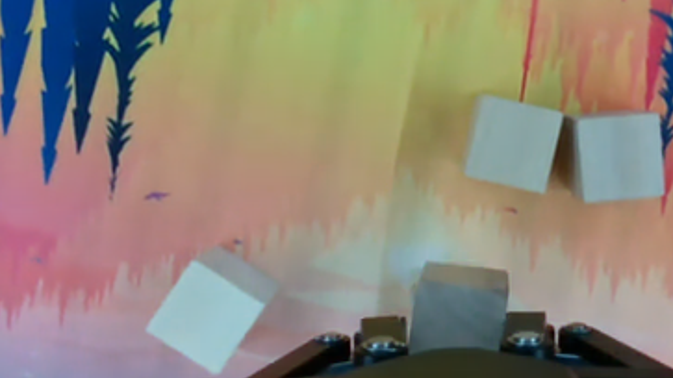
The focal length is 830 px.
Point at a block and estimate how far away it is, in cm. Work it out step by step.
Position in the image: (219, 297)
Edge pixels: (182, 352), (242, 261)
Apparent size = √((242 - 182)² + (352 - 261)²) = 109 px
Real size ≈ 3.8 cm
Depth = focal length × real size / apparent size = 830 × 3.8 / 109 = 28.9 cm
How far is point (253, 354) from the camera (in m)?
0.326
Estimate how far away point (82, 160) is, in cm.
31.9
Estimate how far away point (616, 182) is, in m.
0.300
